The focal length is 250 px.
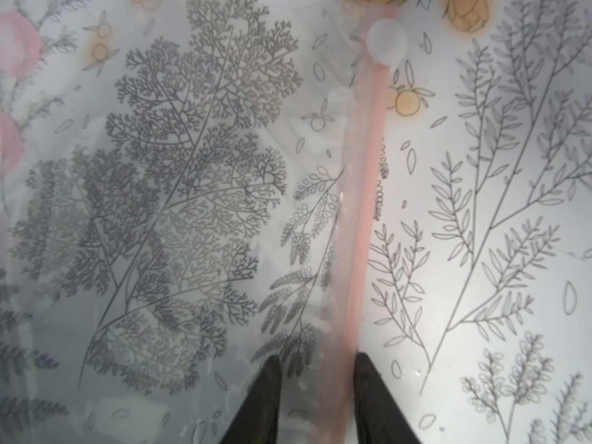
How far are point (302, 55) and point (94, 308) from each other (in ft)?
0.416

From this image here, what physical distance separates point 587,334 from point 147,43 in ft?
0.666

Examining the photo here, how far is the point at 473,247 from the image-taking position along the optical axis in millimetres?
92

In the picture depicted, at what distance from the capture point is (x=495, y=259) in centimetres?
9.1

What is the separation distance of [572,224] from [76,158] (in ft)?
0.649

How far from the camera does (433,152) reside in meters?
0.095

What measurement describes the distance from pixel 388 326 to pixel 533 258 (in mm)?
60

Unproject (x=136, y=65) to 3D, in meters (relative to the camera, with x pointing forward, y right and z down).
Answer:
(0.111, -0.066, -0.061)

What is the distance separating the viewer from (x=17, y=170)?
0.376 feet

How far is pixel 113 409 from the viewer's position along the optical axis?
0.105 m

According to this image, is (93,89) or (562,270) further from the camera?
(93,89)

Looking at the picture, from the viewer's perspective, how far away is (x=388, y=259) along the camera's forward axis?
0.314 feet

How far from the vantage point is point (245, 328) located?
0.101 meters

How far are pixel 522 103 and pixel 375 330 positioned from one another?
0.100 meters

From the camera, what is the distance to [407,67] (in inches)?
3.86

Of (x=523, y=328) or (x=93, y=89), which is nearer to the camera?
(x=523, y=328)

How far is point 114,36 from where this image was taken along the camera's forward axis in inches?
4.44

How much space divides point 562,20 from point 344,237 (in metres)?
0.117

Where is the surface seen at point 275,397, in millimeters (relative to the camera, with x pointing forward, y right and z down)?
(83, -6, 53)

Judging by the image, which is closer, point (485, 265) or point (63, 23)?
point (485, 265)

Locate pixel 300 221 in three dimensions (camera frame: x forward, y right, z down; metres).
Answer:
(0.100, 0.002, 0.000)
